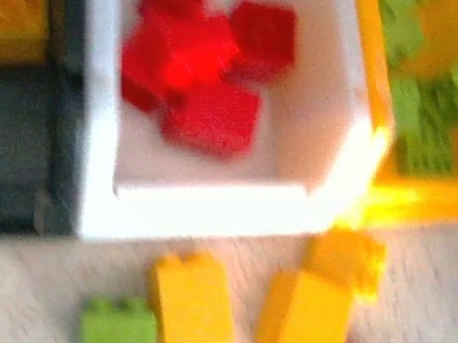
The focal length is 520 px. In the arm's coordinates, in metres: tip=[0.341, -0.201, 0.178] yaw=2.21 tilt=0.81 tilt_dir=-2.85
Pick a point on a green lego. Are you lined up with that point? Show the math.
Green lego: pixel (118, 333)
Spot straight below the gripper: (97, 278)
Error right in the image ~ 0.007 m
Error up in the image ~ -0.021 m
Image right, in the arm's axes = (cos(yaw), sin(yaw)) = (cos(2.21), sin(2.21)) = (-0.597, 0.803)
Image up, in the arm's axes = (-sin(yaw), cos(yaw)) = (-0.803, -0.597)
Move = error right * image right + error up * image up = 0.007 * (-0.597, 0.803) + (-0.021) * (-0.803, -0.597) = (0.013, 0.018) m
New position = tip + move = (0.341, -0.201) + (0.013, 0.018) = (0.354, -0.183) m
Length of the move = sqrt(0.013**2 + 0.018**2) = 0.022 m
Lined up (within 0.02 m)? 0.022 >= 0.02, so no
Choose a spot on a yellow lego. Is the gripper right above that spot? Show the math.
Yellow lego: pixel (188, 288)
Spot straight below the gripper: (97, 278)
Error right in the image ~ 0.036 m
Error up in the image ~ -0.003 m
Image right, in the arm's axes = (cos(yaw), sin(yaw)) = (cos(2.21), sin(2.21)) = (-0.597, 0.803)
Image up, in the arm's axes = (-sin(yaw), cos(yaw)) = (-0.803, -0.597)
Move = error right * image right + error up * image up = 0.036 * (-0.597, 0.803) + (-0.003) * (-0.803, -0.597) = (-0.019, 0.031) m
New position = tip + move = (0.341, -0.201) + (-0.019, 0.031) = (0.322, -0.170) m
Length of the move = sqrt((-0.019)**2 + 0.031**2) = 0.036 m
Lined up (within 0.02 m)? 0.036 >= 0.02, so no
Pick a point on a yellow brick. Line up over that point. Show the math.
Yellow brick: pixel (346, 257)
Spot straight below the gripper: (97, 278)
Error right in the image ~ 0.121 m
Error up in the image ~ 0.011 m
Image right, in the arm's axes = (cos(yaw), sin(yaw)) = (cos(2.21), sin(2.21)) = (-0.597, 0.803)
Image up, in the arm's axes = (-sin(yaw), cos(yaw)) = (-0.803, -0.597)
Move = error right * image right + error up * image up = 0.121 * (-0.597, 0.803) + 0.011 * (-0.803, -0.597) = (-0.081, 0.091) m
New position = tip + move = (0.341, -0.201) + (-0.081, 0.091) = (0.260, -0.110) m
Length of the move = sqrt((-0.081)**2 + 0.091**2) = 0.122 m
Lined up already (within 0.02 m)? 0.122 >= 0.02, so no
